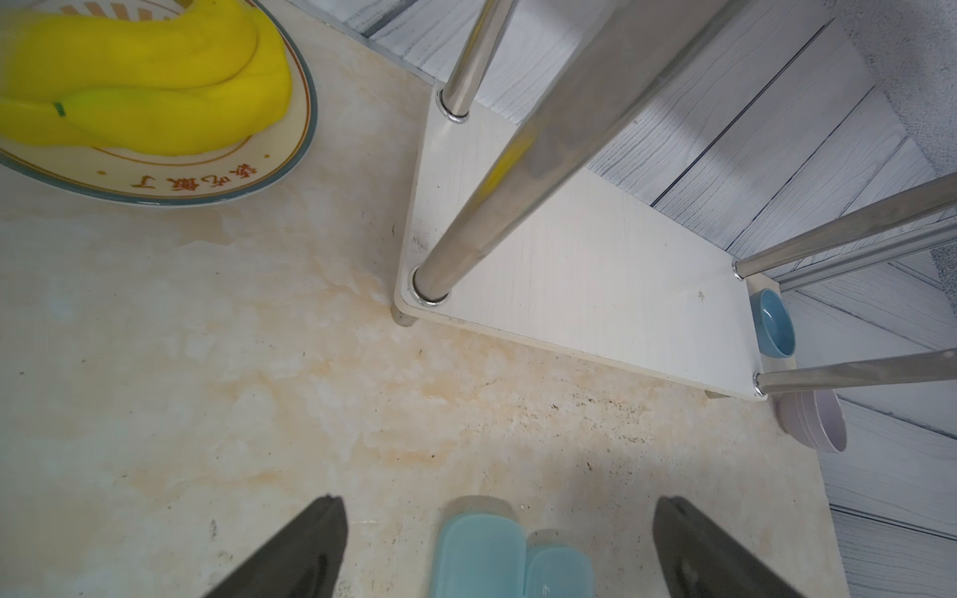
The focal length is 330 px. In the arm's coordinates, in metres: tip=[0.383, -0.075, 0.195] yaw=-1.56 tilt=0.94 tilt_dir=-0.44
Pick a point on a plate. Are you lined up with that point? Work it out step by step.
Plate: pixel (104, 173)
Going straight down, the gripper lands at: (361, 471)
Offset right in the picture ≈ -0.170 m
Offset up in the picture ≈ 0.159 m
Picture right, in the arm's axes = (cos(yaw), sin(yaw)) = (cos(-1.56), sin(-1.56)) = (0.011, -1.000)
Picture up, in the arm's axes = (-sin(yaw), cos(yaw)) = (1.000, 0.011)
Move = offset right × picture right + offset up × picture up = -0.170 × (0.011, -1.000) + 0.159 × (1.000, 0.011) = (0.157, 0.172) m
Goal = tip + move = (0.383, -0.075) + (0.157, 0.172) = (0.540, 0.097) m
Length of the move = √(0.157² + 0.172²) = 0.233 m
Lined up (within 0.02 m)? 0.233 ≥ 0.02, so no
